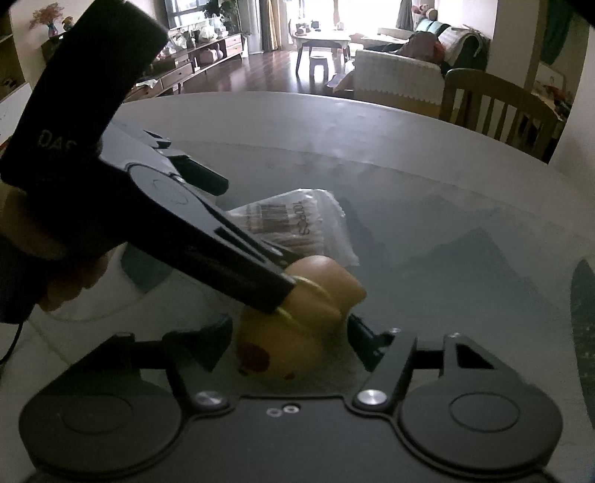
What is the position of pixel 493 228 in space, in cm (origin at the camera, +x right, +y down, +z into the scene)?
(19.0, -2.6, 21.1)

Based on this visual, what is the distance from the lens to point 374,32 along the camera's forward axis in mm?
2950

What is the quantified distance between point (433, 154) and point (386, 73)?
1410mm

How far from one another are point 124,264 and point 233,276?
148mm

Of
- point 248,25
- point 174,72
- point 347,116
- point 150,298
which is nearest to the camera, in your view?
point 150,298

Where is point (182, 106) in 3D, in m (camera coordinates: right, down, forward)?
(-0.196, -0.266, 0.412)

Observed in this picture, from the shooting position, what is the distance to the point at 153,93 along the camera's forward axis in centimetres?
209.9

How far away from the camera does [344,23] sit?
2838 millimetres

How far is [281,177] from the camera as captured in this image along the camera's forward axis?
0.259 metres

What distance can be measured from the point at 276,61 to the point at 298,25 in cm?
70.6

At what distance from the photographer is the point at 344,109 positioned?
35.5cm

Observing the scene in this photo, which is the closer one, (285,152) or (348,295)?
(348,295)

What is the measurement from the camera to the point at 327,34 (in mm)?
2438

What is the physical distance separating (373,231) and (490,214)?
5.24 inches

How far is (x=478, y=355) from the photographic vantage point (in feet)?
0.224

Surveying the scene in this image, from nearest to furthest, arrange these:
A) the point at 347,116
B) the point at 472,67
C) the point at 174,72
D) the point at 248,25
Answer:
the point at 347,116 → the point at 472,67 → the point at 174,72 → the point at 248,25

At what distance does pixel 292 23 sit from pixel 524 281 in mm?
4807

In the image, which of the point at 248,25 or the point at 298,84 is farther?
the point at 248,25

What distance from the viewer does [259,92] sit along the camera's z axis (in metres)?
0.417

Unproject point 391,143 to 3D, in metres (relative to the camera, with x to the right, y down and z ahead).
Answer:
(0.117, -0.134, 0.294)

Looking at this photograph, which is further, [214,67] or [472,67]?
[214,67]

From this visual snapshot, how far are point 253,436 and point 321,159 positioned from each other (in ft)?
0.880

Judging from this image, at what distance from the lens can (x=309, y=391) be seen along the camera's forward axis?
0.143 metres
